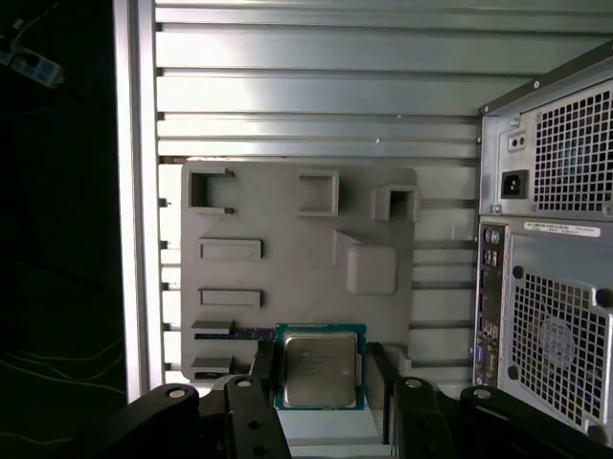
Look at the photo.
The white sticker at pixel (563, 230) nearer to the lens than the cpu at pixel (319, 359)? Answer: no
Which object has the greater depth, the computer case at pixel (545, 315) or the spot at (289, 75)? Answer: spot at (289, 75)
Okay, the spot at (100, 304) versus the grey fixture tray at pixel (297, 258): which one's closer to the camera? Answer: grey fixture tray at pixel (297, 258)
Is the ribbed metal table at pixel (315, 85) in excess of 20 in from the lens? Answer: no
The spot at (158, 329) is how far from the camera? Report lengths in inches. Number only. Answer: 14.3
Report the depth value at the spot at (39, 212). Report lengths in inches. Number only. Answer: 45.2
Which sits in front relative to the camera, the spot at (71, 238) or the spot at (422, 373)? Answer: spot at (422, 373)
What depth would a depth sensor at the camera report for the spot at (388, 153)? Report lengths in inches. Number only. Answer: 14.1
